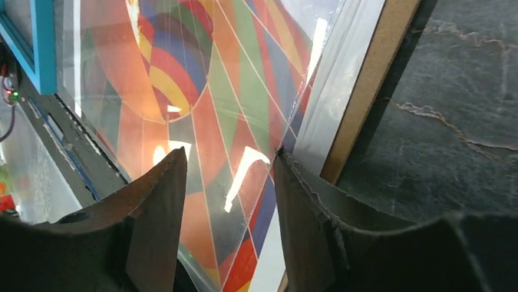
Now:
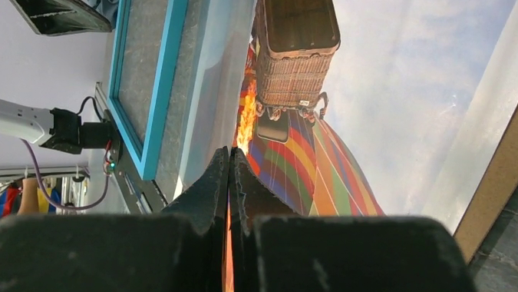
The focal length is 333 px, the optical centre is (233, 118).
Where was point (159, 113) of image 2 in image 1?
[42, 7]
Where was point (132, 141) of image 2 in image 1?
[24, 55]
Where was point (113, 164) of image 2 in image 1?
[15, 92]
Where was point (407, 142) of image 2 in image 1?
out of view
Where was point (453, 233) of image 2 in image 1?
[379, 11]
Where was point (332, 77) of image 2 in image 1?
out of view
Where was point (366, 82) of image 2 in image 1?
out of view
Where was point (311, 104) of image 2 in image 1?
out of view
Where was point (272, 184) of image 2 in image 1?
[169, 41]
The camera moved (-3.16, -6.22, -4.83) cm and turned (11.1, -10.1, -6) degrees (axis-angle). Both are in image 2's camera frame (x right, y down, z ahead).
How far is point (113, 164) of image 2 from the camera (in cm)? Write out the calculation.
Match in image 1: (15, 92)
Lens distortion: small
With the camera's turn undone = (15, 92) rotated by (-11.1, 10.1, 6) degrees = (91, 138)
Parallax in y = 138 − 164 = -26 px
Pixels from centre = 138 − 118 = 20 px
Depth = (focal length × move down − pixels from centre × move ahead) / parallax = (333 × (-6.22) − 20 × (-4.83)) / (-26) = (-2071.26 − (-96.6)) / (-26) = -1974.66 / (-26) = 75.9 cm
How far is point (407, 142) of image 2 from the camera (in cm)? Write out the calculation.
Match in image 1: out of view, so can't triangulate
Depth by eye ≈ 17.5 cm
